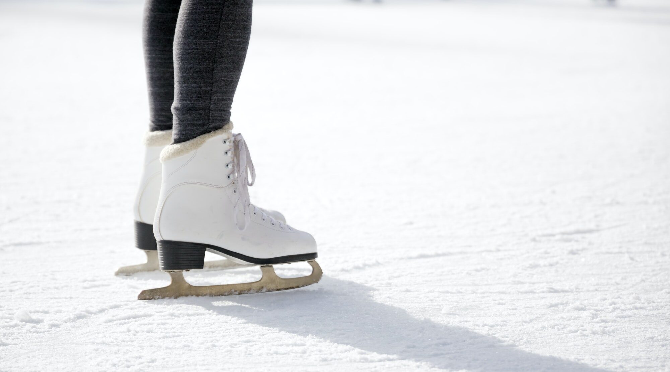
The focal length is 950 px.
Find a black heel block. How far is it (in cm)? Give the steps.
Location: (180, 255)
Endpoints: (158, 254), (204, 256)
Size in the image = sqrt((204 - 158)**2 + (256 - 254)**2) = 46 px
Physical size ~ 6.9 cm
Depth = focal length * physical size / size in the image = 950 * 6.9 / 46 = 142.5 cm
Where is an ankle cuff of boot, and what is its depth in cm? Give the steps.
Location: (193, 143)
Endpoints: (160, 157), (231, 127)
Size in the image = sqrt((231 - 160)**2 + (157 - 127)**2) = 77 px
Physical size ~ 11.3 cm
Depth = focal length * physical size / size in the image = 950 * 11.3 / 77 = 139.4 cm
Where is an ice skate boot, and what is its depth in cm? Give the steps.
Location: (219, 220)
Endpoints: (167, 147), (270, 289)
Size in the image = sqrt((270 - 167)**2 + (289 - 147)**2) = 175 px
Physical size ~ 26.3 cm
Depth = focal length * physical size / size in the image = 950 * 26.3 / 175 = 142.8 cm
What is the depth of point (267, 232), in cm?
145.0
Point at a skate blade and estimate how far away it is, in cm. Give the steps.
Location: (233, 289)
Endpoints: (140, 293), (322, 274)
Size in the image = sqrt((322 - 140)**2 + (293 - 274)**2) = 183 px
Physical size ~ 28.3 cm
Depth = focal length * physical size / size in the image = 950 * 28.3 / 183 = 146.9 cm
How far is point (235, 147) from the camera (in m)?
1.44
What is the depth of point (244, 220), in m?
1.44
